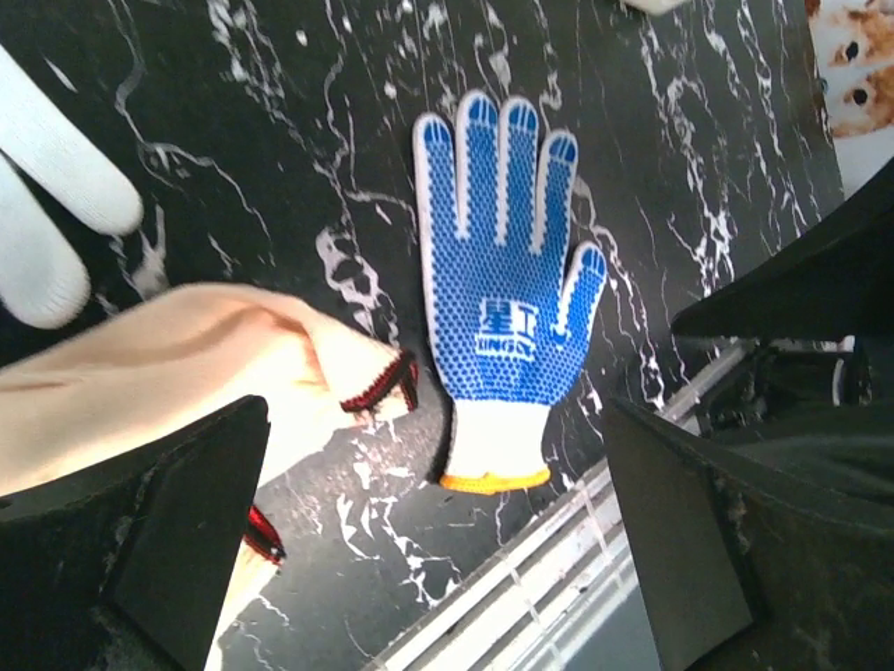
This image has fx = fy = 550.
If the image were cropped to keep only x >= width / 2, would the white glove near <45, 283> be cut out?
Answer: yes
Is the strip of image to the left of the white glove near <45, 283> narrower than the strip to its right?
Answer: yes
